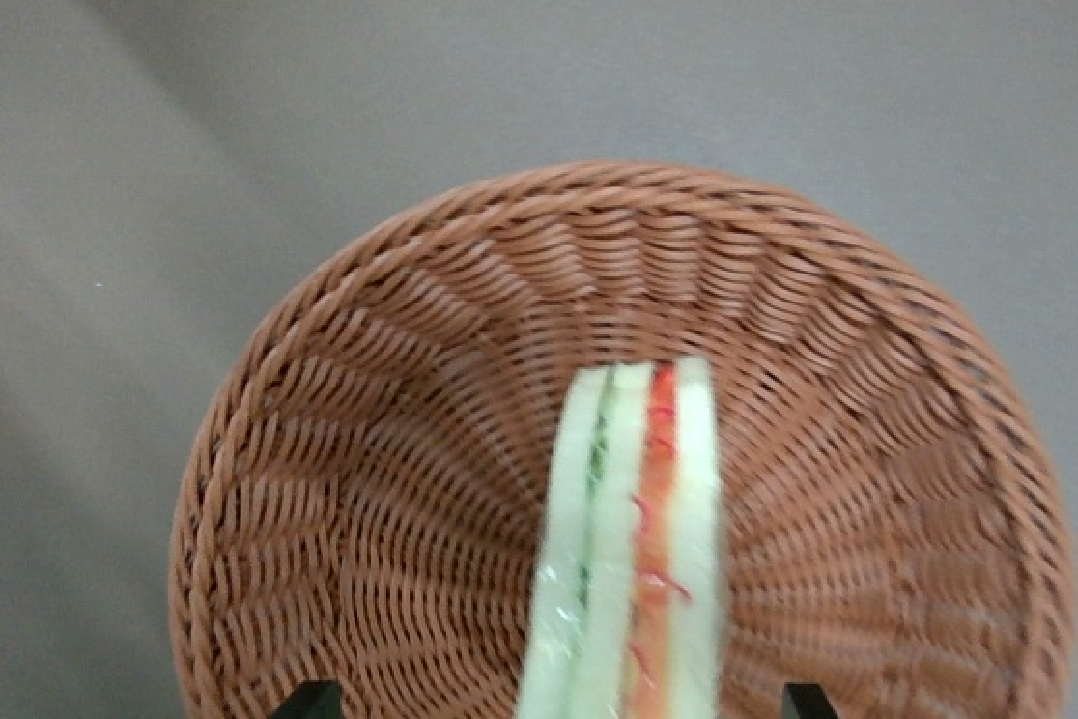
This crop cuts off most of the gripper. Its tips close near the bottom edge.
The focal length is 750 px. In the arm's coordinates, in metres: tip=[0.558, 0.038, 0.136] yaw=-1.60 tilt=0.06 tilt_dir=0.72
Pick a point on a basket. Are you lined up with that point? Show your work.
Basket: pixel (358, 511)
Spot straight below the gripper: (581, 642)
Offset right in the picture ≈ -0.093 m
Offset up in the picture ≈ 0.017 m
Picture right, in the arm's axes = (cos(yaw), sin(yaw)) = (cos(-1.60), sin(-1.60)) = (-0.029, -1.000)
Picture up, in the arm's axes = (-sin(yaw), cos(yaw)) = (1.000, -0.029)
Move = offset right × picture right + offset up × picture up = -0.093 × (-0.029, -1.000) + 0.017 × (1.000, -0.029) = (0.020, 0.093) m
Goal = tip + move = (0.558, 0.038) + (0.020, 0.093) = (0.578, 0.131) m
Distance to move = √(0.020² + 0.093²) = 0.095 m
Lined up (within 0.02 m)? 0.095 ≥ 0.02, so no
